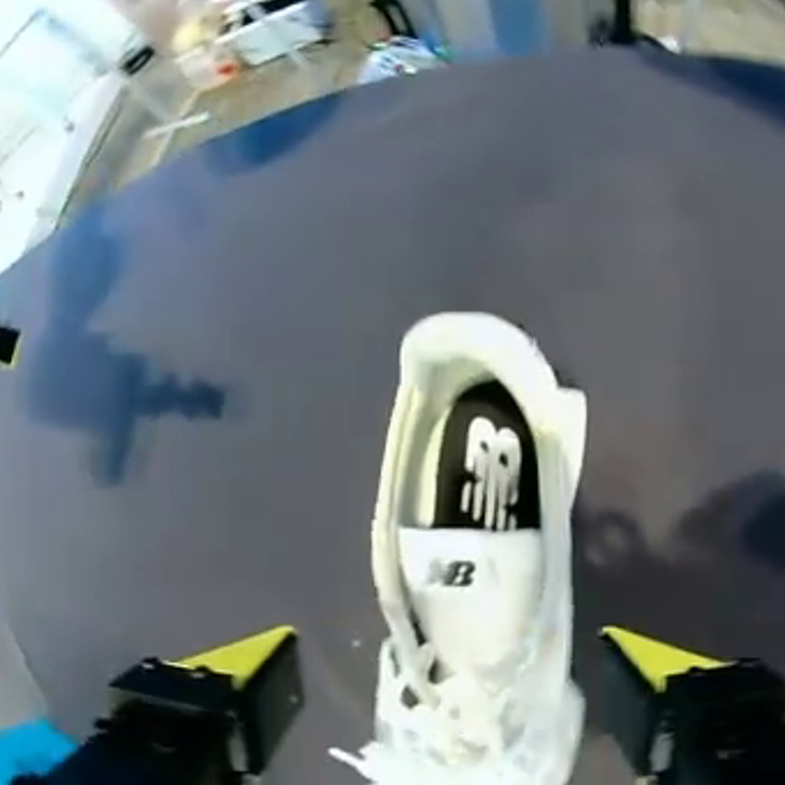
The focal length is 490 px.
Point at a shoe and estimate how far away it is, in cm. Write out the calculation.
Pixel: (467, 603)
Edges: (373, 575), (573, 609)
Span in the image = √((573 − 373)² + (609 − 575)²) = 203 px
Physical span ≈ 7.8 cm
Distance from the camera = focal length × physical span / span in the image = 490 × 7.8 / 203 = 18.8 cm
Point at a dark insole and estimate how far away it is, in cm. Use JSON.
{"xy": [495, 467], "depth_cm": 23.6}
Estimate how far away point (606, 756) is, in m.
0.235
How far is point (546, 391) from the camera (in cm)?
18.7
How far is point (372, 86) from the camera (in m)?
0.343
